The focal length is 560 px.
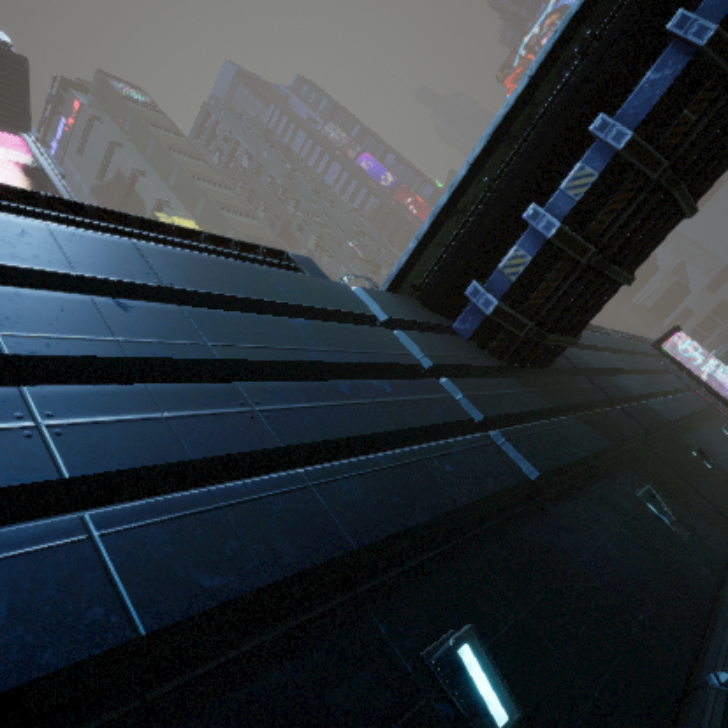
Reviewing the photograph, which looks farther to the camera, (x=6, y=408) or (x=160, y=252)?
(x=160, y=252)

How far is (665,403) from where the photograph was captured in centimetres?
1449

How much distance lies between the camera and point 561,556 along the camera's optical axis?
18.1ft

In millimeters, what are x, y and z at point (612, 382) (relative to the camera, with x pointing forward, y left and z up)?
(12713, -5685, -428)

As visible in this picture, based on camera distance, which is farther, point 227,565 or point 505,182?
point 505,182

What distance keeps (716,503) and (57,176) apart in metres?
32.9

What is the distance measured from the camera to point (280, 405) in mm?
4467

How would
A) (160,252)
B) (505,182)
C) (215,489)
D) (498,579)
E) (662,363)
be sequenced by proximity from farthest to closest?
1. (662,363)
2. (505,182)
3. (160,252)
4. (498,579)
5. (215,489)

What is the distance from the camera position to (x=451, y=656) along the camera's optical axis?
3437 mm

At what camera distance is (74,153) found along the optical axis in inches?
2714

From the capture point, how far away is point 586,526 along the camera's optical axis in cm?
640

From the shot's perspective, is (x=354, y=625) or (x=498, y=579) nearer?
(x=354, y=625)

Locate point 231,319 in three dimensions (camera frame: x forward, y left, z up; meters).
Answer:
(5.12, 1.19, 0.40)

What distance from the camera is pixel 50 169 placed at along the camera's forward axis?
1214 inches

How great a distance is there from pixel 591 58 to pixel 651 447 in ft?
23.7

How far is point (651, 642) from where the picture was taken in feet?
17.0

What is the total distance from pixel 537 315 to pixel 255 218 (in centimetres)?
5740

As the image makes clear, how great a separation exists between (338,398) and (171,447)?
1893 millimetres

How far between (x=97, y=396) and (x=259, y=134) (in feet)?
274

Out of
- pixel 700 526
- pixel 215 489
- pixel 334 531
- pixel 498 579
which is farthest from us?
pixel 700 526

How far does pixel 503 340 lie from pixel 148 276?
5.38 metres

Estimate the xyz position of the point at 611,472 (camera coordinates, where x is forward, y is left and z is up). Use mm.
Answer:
(8412, -3759, -1647)

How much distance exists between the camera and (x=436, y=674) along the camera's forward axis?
11.3 ft
